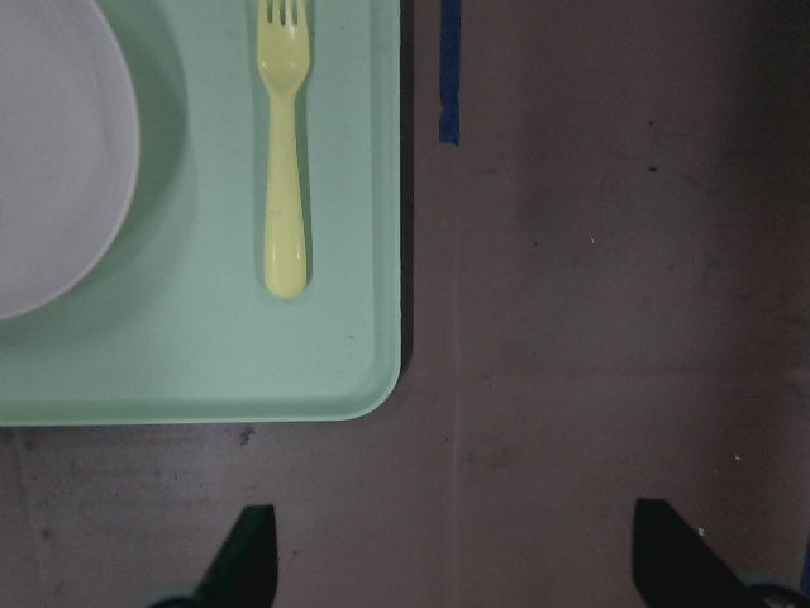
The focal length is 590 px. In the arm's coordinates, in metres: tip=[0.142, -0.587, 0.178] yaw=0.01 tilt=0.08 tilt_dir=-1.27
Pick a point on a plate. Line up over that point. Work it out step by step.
Plate: at (68, 110)
Going straight down, the gripper lands at: (422, 355)
Offset right in the picture ≈ -0.178 m
Offset up in the picture ≈ 0.135 m
Picture right, in the arm's axes = (cos(yaw), sin(yaw)) = (cos(0.01), sin(0.01)) = (1.000, 0.010)
Picture up, in the arm's axes = (-sin(yaw), cos(yaw)) = (-0.010, 1.000)
Move = offset right × picture right + offset up × picture up = -0.178 × (1.000, 0.010) + 0.135 × (-0.010, 1.000) = (-0.179, 0.133) m
Goal = tip + move = (0.142, -0.587) + (-0.179, 0.133) = (-0.037, -0.454) m
Length of the move = √((-0.179)² + 0.133²) = 0.223 m
Already lined up (within 0.02 m)? 0.223 ≥ 0.02, so no
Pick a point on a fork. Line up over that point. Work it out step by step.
Fork: at (282, 38)
Going straight down, the gripper lands at: (422, 355)
Offset right in the picture ≈ -0.066 m
Offset up in the picture ≈ 0.167 m
Picture right, in the arm's axes = (cos(yaw), sin(yaw)) = (cos(0.01), sin(0.01)) = (1.000, 0.010)
Picture up, in the arm's axes = (-sin(yaw), cos(yaw)) = (-0.010, 1.000)
Move = offset right × picture right + offset up × picture up = -0.066 × (1.000, 0.010) + 0.167 × (-0.010, 1.000) = (-0.068, 0.166) m
Goal = tip + move = (0.142, -0.587) + (-0.068, 0.166) = (0.074, -0.421) m
Length of the move = √((-0.068)² + 0.166²) = 0.179 m
Already lined up (within 0.02 m)? 0.179 ≥ 0.02, so no
